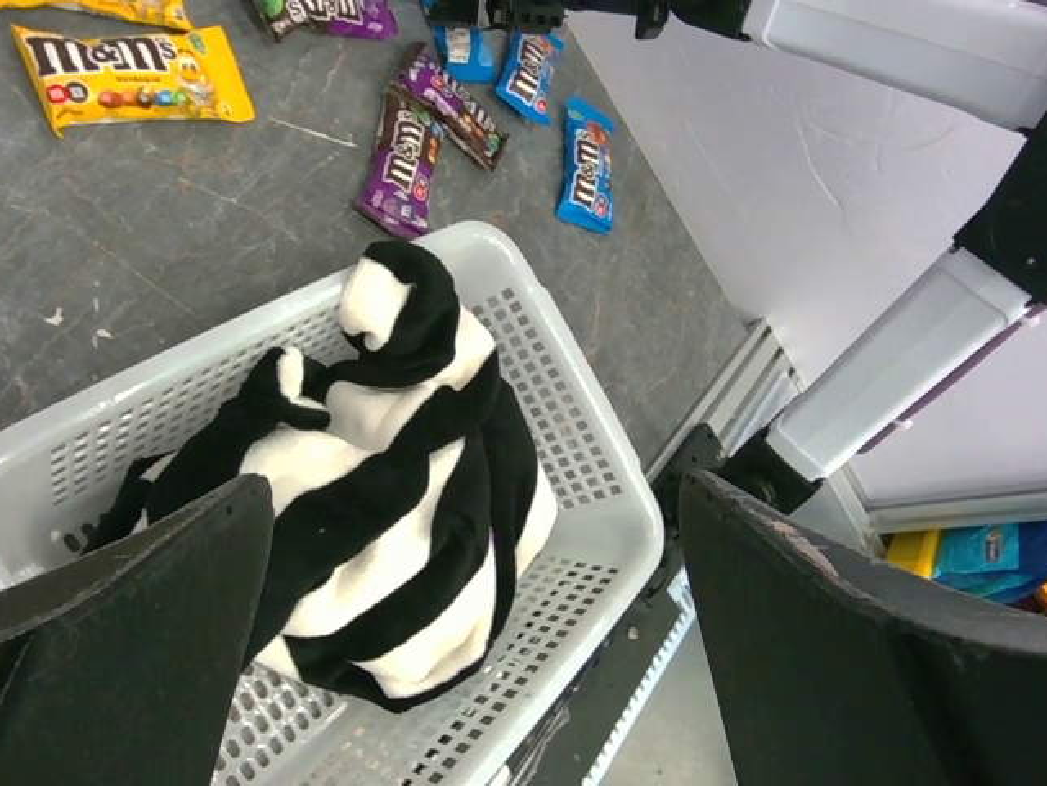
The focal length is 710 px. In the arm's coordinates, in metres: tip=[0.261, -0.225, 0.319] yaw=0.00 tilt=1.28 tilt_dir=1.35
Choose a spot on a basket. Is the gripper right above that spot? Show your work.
Basket: at (33, 483)
Spot straight below the gripper: (160, 578)
Gap right in the picture ≈ -0.070 m
Gap up in the picture ≈ 0.032 m
Picture right, in the arm's axes = (cos(yaw), sin(yaw)) = (cos(0.00), sin(0.00)) = (1.000, 0.000)
Picture up, in the arm's axes = (-sin(yaw), cos(yaw)) = (0.000, 1.000)
Move = gap right * picture right + gap up * picture up = -0.070 * (1.000, 0.000) + 0.032 * (0.000, 1.000) = (-0.070, 0.032) m
Goal = tip + move = (0.261, -0.225) + (-0.070, 0.032) = (0.191, -0.193) m
Distance to move = sqrt((-0.070)^2 + 0.032^2) = 0.077 m
Lined up (within 0.02 m)? 0.077 >= 0.02, so no
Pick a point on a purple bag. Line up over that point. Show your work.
Purple bag: at (395, 200)
Spot straight below the gripper: (160, 578)
Gap right in the picture ≈ 0.126 m
Gap up in the picture ≈ 0.275 m
Picture right, in the arm's axes = (cos(yaw), sin(yaw)) = (cos(0.00), sin(0.00)) = (1.000, 0.000)
Picture up, in the arm's axes = (-sin(yaw), cos(yaw)) = (0.000, 1.000)
Move = gap right * picture right + gap up * picture up = 0.126 * (1.000, 0.000) + 0.275 * (0.000, 1.000) = (0.126, 0.275) m
Goal = tip + move = (0.261, -0.225) + (0.126, 0.275) = (0.387, 0.050) m
Distance to move = sqrt(0.126^2 + 0.275^2) = 0.302 m
Lined up before moving (within 0.02 m)? 0.302 >= 0.02, so no
